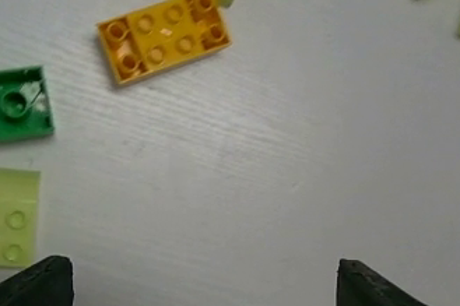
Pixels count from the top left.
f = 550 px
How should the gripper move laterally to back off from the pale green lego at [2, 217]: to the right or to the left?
Right.
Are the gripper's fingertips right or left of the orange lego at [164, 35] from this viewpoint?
Right.
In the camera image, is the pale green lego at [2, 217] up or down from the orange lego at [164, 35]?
Down.
